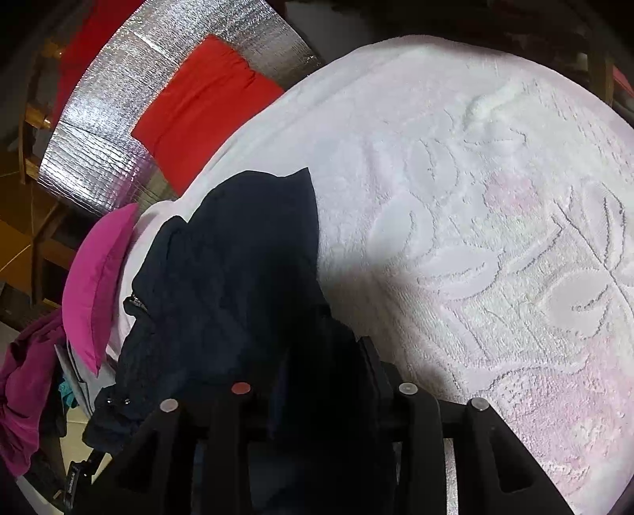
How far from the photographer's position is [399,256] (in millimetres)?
138

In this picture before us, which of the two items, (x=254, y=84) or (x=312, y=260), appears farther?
(x=254, y=84)

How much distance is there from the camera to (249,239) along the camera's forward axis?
189 millimetres

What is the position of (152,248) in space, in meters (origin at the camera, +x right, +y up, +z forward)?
(-0.246, 0.042, 0.291)

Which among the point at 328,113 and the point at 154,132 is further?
the point at 154,132

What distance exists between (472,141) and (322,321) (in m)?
0.169

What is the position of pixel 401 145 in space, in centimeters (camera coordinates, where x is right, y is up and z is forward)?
(6.6, 10.8, 16.8)

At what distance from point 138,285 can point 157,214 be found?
0.948 ft

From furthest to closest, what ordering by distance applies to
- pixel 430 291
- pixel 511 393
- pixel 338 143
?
1. pixel 338 143
2. pixel 430 291
3. pixel 511 393

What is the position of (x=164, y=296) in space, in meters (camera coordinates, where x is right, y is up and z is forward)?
(-0.199, -0.024, 0.261)

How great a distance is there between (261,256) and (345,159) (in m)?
0.113

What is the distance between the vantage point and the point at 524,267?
95 millimetres

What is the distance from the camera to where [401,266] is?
136 millimetres

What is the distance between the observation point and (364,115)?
210mm

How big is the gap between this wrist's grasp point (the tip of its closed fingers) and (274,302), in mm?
46

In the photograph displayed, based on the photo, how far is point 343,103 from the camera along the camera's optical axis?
9.57 inches

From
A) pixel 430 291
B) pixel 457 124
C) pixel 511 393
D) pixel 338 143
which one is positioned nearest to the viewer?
pixel 511 393

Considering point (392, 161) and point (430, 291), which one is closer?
point (430, 291)

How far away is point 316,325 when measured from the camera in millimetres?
129

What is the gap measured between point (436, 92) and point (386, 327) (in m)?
0.233

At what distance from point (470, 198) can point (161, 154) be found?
0.751 m

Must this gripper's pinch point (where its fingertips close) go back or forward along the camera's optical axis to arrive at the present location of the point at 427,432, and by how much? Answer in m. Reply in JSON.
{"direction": "back", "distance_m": 0.075}

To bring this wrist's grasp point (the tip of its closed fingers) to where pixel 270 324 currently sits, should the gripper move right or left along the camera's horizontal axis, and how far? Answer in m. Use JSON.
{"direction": "left", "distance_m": 0.034}

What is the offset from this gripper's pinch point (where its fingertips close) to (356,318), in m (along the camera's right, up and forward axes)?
(0.019, 0.013, 0.010)

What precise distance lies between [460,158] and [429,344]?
12.8 centimetres

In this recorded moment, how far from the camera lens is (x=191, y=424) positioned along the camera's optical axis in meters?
0.060

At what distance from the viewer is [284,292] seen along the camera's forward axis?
15.5 centimetres
